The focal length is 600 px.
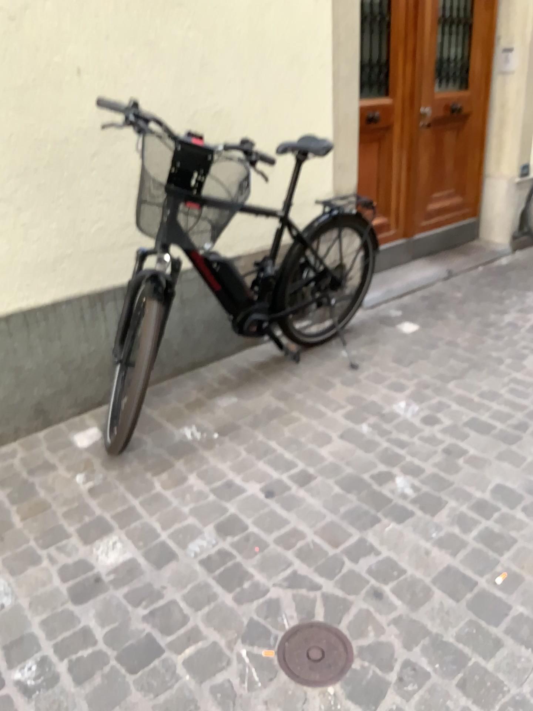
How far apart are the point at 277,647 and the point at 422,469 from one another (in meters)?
0.88

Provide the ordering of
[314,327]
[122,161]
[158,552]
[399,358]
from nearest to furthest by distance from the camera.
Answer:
1. [158,552]
2. [122,161]
3. [399,358]
4. [314,327]

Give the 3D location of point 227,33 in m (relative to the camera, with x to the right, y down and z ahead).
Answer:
(-0.17, -1.35, 2.53)

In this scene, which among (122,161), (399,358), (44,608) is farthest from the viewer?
(399,358)

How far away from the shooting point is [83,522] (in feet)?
6.48

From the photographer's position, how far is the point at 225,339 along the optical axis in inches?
118

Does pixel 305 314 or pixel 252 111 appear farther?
pixel 305 314

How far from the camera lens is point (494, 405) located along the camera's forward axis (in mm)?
2512

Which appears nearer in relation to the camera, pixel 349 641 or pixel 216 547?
pixel 349 641

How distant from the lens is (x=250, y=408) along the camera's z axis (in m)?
2.57

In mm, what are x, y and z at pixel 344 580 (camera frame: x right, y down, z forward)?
(217, 643, 1700)

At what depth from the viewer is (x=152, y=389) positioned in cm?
270

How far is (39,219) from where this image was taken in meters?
2.25

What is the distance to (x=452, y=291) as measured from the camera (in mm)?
3781

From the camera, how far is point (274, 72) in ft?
8.96

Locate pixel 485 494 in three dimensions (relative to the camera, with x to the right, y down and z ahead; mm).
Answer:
(731, 472, 2012)

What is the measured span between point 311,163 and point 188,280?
0.90m

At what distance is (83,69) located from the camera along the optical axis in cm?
219

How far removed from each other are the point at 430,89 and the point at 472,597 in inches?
130

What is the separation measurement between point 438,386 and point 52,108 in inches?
75.8

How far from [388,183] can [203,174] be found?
2241 mm

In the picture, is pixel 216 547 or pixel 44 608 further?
pixel 216 547

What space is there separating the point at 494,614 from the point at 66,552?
4.10 feet
